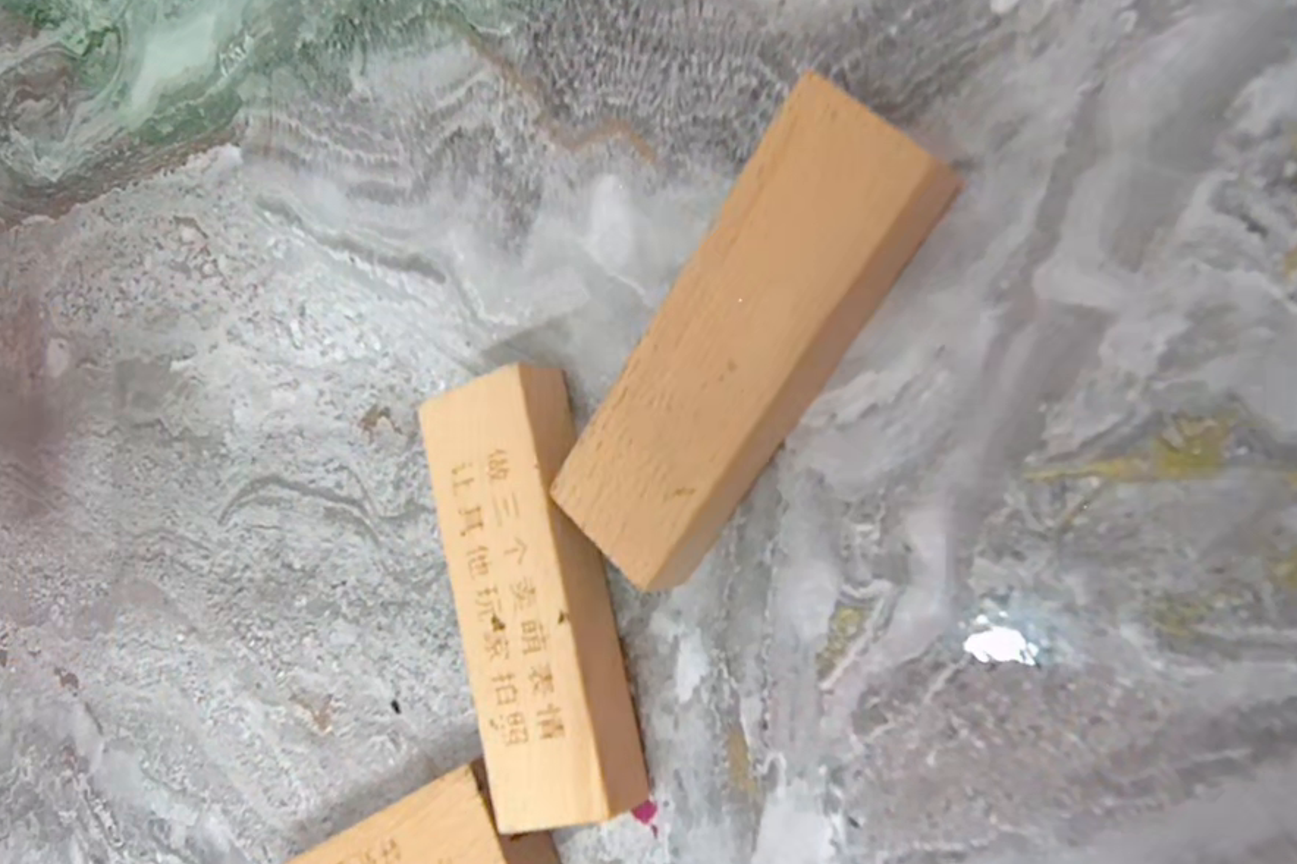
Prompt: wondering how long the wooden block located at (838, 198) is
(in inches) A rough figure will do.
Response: 3 inches.

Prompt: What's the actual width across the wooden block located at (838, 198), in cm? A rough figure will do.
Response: 3 centimetres.

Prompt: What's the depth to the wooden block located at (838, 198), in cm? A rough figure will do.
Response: 14 centimetres.

